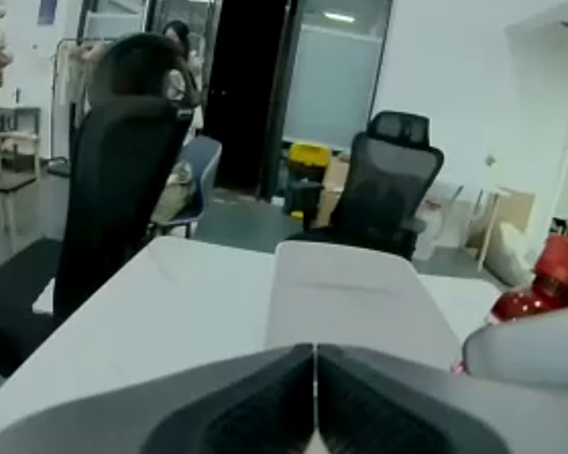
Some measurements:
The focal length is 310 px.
Which is at less depth: the point at (367, 117) or the point at (123, 334)?
(A) the point at (123, 334)
(B) the point at (367, 117)
A
distance from camera to the point at (135, 259)?
(A) 0.96 m
(B) 0.25 m
(C) 0.49 m
(D) 1.85 m
C
How far away from the viewer does the point at (328, 72) sit?
(A) 2.92 m
(B) 1.54 m
A
Range to the point at (110, 108)?
(A) 0.10 m
(B) 0.43 m
(C) 0.21 m
B
Distance from the point at (367, 117) to the point at (328, 72)?
(A) 0.63 m
(B) 0.28 m
A
Please report the distance between the lens and the point at (554, 208).
(A) 0.62 m
(B) 1.32 m
(C) 2.81 m
C
